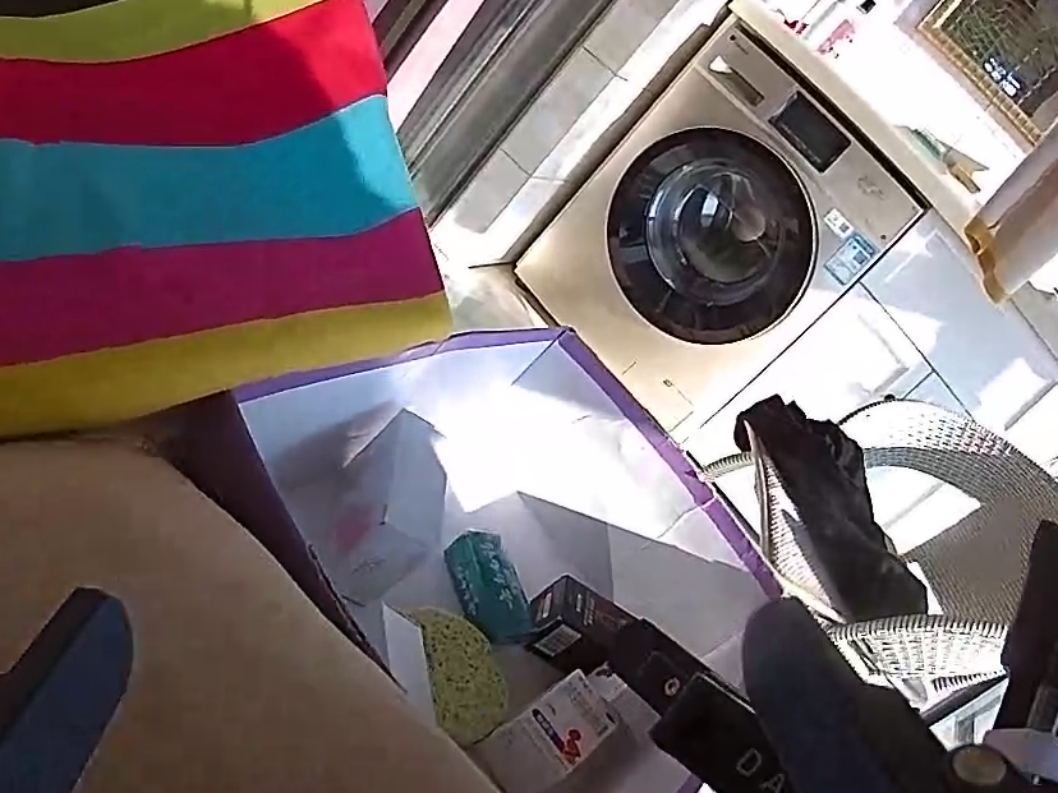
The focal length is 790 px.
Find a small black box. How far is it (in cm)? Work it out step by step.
Pixel: (573, 618)
Opposite edges: (550, 661), (595, 591)
Size in the image = sqrt((595 - 550)^2 + (661 - 591)^2) = 83 px
True size: about 5.1 cm
Depth = focal length * true size / size in the image = 790 * 5.1 / 83 = 48.5 cm
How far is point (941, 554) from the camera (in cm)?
111.3
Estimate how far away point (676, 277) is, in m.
1.716
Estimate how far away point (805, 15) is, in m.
1.667
